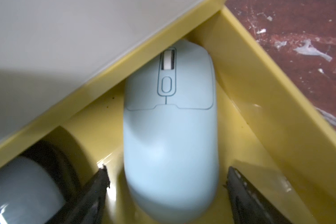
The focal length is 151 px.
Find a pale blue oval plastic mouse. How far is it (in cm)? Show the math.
Location: (170, 135)
Opposite edges: (123, 134), (217, 130)
Size in pixels = sqrt((217 - 123)^2 + (134 - 130)^2) = 94 px
Real size: about 5.2 cm
Distance from the camera = focal length * real size / size in pixels = 151 * 5.2 / 94 = 8.4 cm
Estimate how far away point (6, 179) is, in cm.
8.1
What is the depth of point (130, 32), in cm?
5.3
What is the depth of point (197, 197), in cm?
7.6
